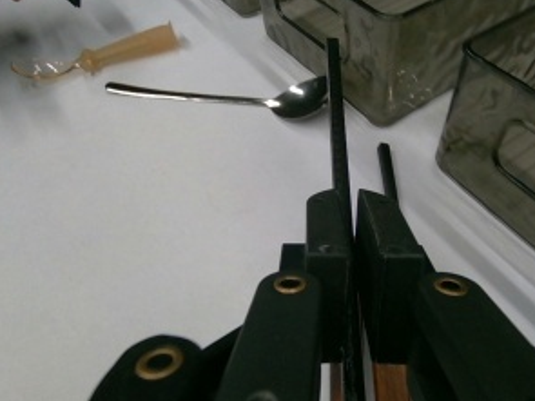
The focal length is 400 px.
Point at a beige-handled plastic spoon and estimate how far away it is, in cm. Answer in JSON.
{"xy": [151, 42], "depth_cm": 31.8}
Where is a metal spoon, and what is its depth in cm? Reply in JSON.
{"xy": [298, 102], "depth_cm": 25.5}
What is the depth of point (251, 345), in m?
0.055
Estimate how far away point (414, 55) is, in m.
0.218
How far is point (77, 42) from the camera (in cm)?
35.2
